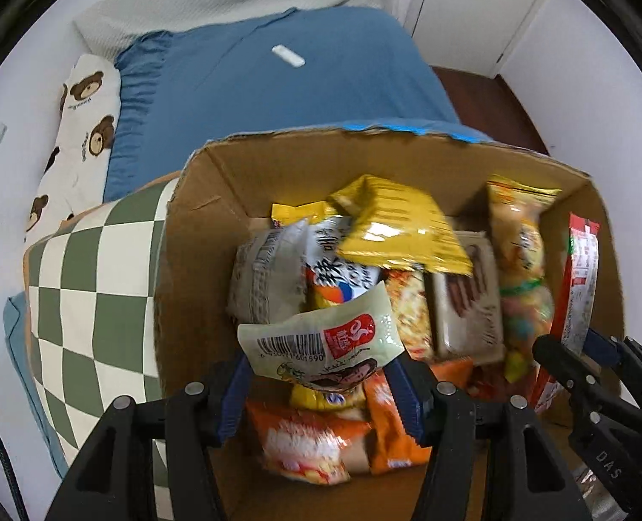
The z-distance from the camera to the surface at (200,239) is 15.2 cm.
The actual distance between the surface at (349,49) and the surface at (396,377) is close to 106.2 cm.
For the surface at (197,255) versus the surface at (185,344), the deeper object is the surface at (197,255).
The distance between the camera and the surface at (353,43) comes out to 74.8 cm.
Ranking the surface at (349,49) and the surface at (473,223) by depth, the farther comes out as the surface at (349,49).
